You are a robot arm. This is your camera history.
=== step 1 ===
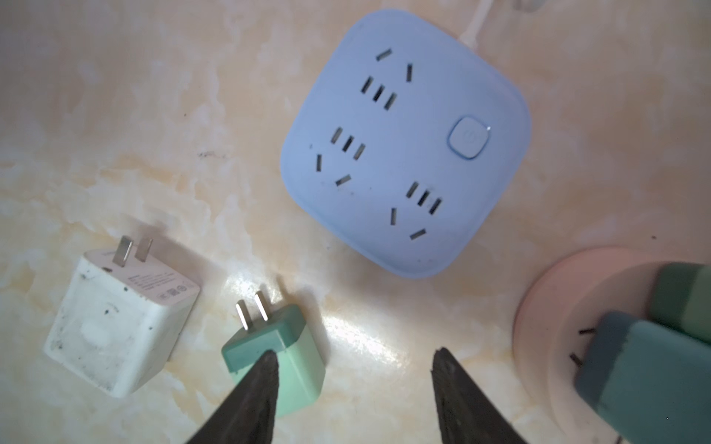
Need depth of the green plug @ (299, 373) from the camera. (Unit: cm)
Its depth is about 12.7cm.

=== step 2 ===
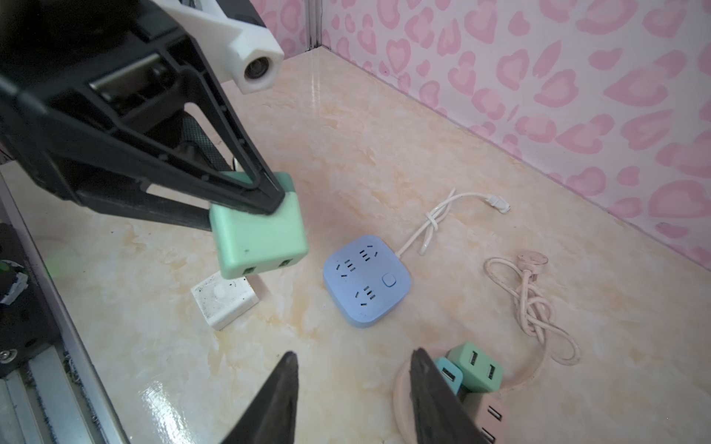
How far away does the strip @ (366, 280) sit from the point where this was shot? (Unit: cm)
The depth is 31.8cm.

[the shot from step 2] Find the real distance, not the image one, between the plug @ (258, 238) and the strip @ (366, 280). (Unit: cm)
roughly 22.0cm

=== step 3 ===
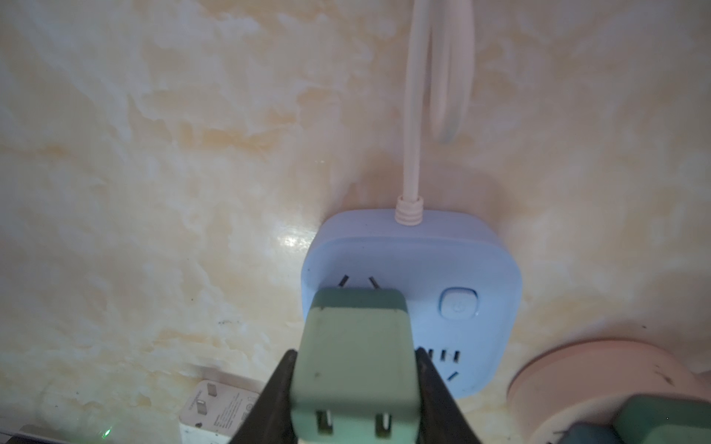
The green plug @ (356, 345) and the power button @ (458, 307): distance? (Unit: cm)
Roughly 5.2cm in a straight line.

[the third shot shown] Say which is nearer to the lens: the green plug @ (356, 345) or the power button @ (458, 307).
The green plug, by the look of it.

